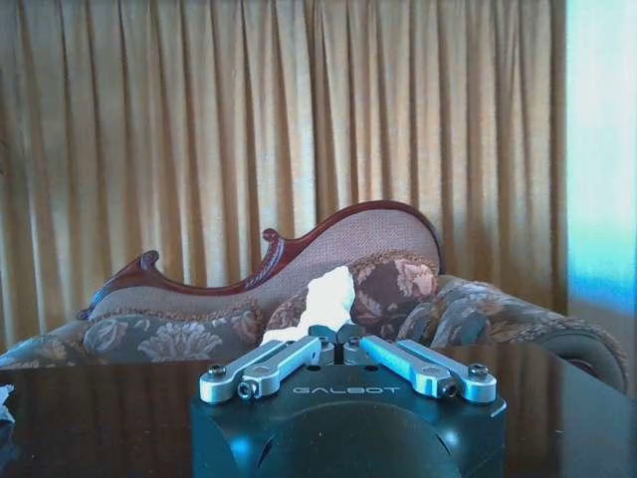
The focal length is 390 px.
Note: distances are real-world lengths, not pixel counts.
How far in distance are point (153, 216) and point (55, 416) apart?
1.96 m

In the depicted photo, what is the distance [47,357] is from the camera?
54.13 inches

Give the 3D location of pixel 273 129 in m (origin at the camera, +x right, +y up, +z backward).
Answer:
(-0.242, 0.653, -2.290)

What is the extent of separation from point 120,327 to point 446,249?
1840 mm

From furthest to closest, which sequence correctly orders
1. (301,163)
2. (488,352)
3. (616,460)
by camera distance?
1. (301,163)
2. (488,352)
3. (616,460)

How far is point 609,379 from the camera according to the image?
3.333ft

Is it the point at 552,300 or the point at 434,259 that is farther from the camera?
the point at 552,300

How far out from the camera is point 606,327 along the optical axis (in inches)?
69.32

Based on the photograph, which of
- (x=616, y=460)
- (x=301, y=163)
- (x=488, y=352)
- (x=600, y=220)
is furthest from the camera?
(x=301, y=163)

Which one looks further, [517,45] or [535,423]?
[517,45]

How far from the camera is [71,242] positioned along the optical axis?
2.31 m

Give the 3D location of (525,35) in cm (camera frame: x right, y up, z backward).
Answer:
(129.6, 126.5, -237.4)

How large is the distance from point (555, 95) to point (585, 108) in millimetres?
597

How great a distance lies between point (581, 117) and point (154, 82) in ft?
7.50

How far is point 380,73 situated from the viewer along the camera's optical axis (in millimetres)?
2343

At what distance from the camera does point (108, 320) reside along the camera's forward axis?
1.54 metres

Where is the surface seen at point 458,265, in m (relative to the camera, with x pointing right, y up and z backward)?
(0.901, -0.153, -2.434)

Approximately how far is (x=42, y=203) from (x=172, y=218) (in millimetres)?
764

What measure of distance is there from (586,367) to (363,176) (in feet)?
5.30

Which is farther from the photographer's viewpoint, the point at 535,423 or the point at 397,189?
the point at 397,189

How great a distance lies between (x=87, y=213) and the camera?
7.528ft

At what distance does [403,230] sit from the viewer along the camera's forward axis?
1.78m

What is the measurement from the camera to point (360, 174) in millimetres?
2389
